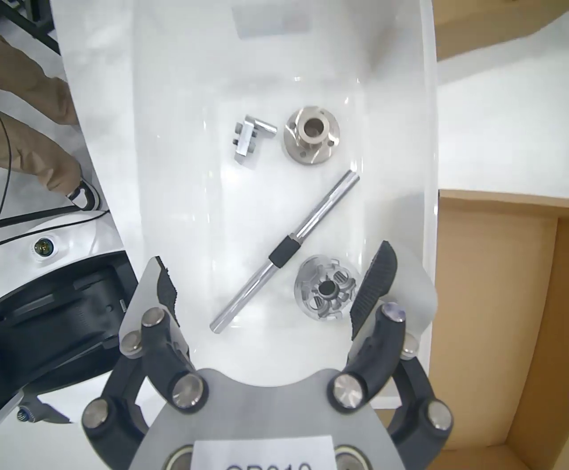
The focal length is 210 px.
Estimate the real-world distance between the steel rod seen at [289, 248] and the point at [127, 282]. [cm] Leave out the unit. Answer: 54
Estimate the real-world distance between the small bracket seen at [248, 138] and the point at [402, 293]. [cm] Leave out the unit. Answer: 21
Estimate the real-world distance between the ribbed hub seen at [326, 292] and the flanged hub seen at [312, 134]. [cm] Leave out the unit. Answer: 16
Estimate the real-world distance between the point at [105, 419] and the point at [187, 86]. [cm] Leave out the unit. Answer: 28
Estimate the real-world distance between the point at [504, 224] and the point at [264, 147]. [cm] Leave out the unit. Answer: 28
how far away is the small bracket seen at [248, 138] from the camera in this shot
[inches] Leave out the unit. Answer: 9
